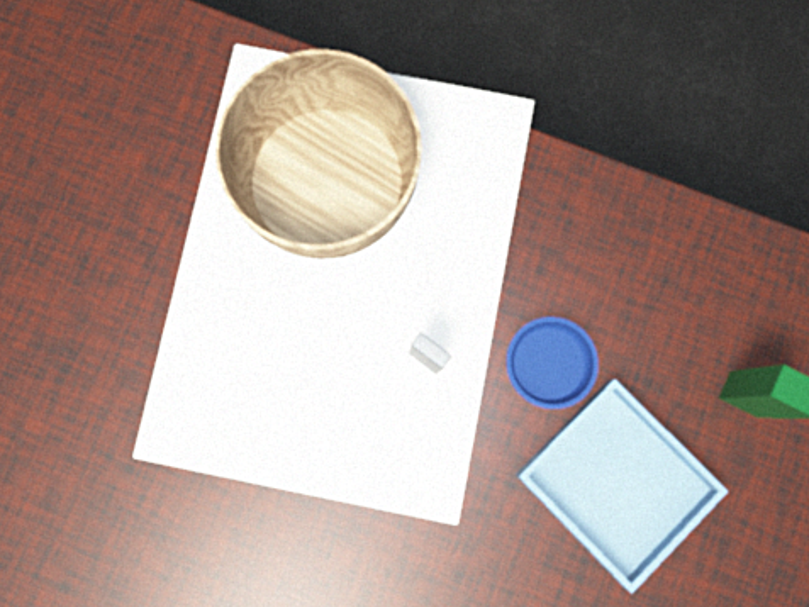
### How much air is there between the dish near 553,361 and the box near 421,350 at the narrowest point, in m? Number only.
0.048

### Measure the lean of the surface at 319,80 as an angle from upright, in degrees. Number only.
6

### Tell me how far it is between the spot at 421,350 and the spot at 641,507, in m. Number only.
0.226

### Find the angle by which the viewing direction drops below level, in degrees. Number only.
82

